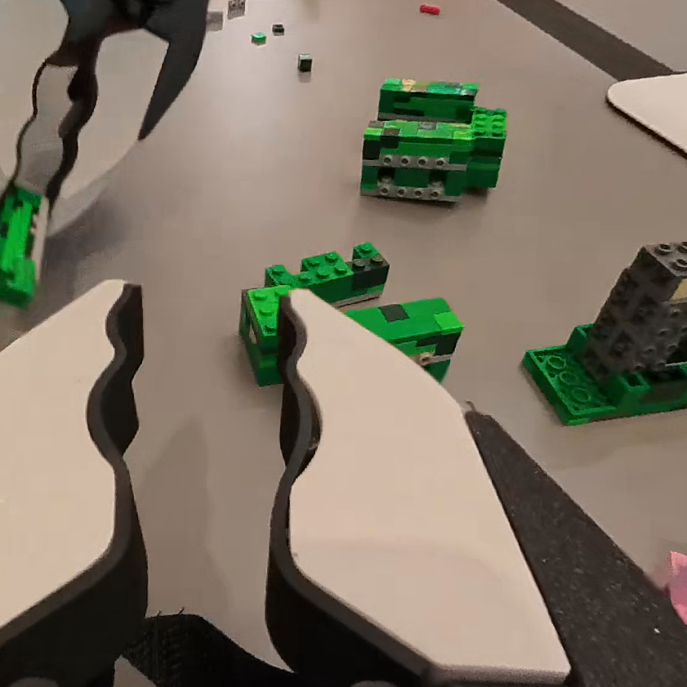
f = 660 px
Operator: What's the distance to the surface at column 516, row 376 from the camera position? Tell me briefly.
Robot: Maybe 10.5 inches.
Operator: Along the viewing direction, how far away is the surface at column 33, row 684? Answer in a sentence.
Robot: That's 2.2 inches.
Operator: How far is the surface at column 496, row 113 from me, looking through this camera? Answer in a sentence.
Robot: It's roughly 13.8 inches from the lens.
